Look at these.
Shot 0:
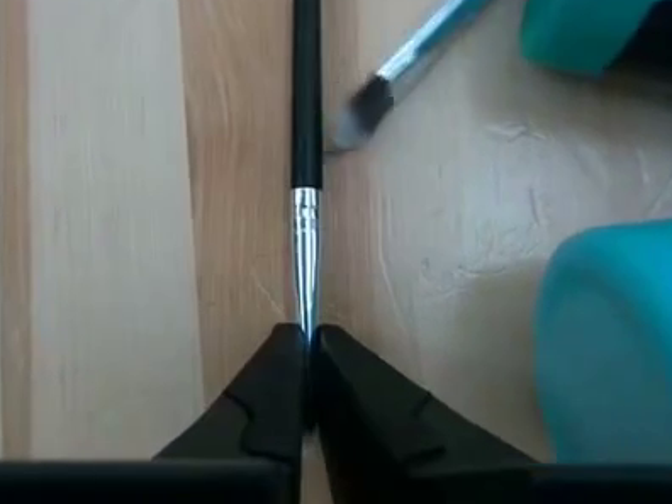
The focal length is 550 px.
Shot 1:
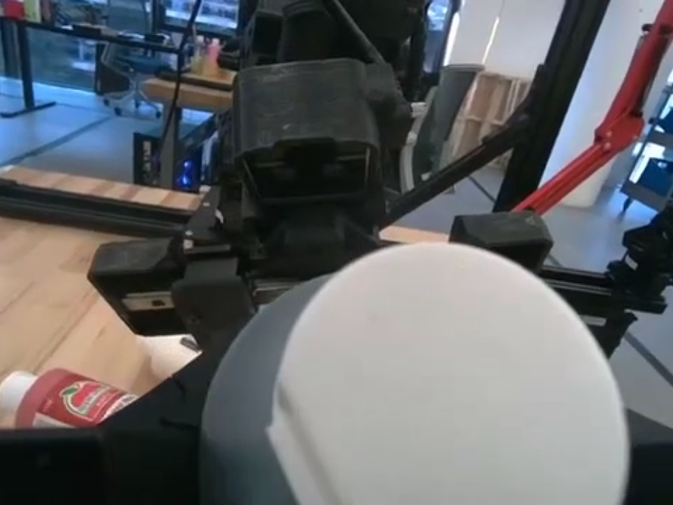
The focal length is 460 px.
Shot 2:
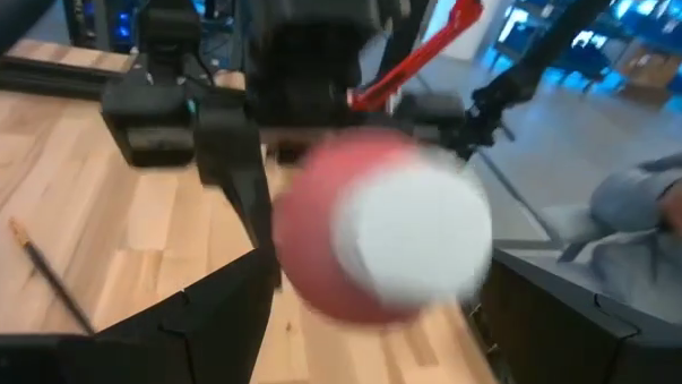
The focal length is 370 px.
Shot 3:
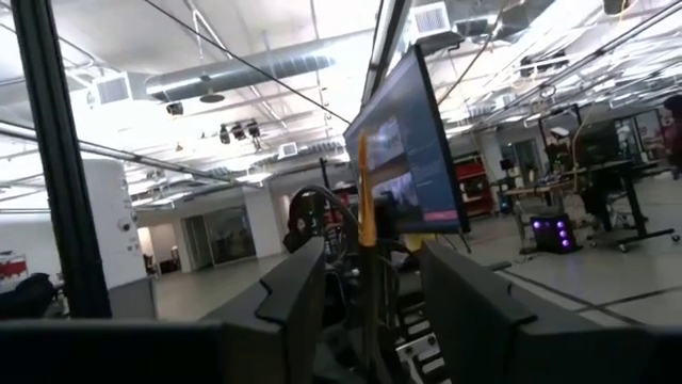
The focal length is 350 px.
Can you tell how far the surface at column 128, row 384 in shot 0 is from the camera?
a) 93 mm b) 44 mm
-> a)
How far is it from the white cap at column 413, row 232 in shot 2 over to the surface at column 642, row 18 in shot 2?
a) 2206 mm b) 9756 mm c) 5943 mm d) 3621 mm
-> c)
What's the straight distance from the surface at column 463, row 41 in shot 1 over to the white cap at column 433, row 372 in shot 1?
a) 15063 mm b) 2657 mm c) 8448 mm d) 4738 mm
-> d)
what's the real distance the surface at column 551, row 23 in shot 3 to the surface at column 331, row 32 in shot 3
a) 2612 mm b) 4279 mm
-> a)
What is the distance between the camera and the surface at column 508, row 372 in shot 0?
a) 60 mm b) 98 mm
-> b)
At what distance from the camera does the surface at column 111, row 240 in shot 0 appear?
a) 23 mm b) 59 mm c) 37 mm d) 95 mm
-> d)
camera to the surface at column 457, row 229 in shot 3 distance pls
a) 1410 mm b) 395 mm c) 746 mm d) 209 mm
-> c)
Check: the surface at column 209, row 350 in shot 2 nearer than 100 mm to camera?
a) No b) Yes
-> b)
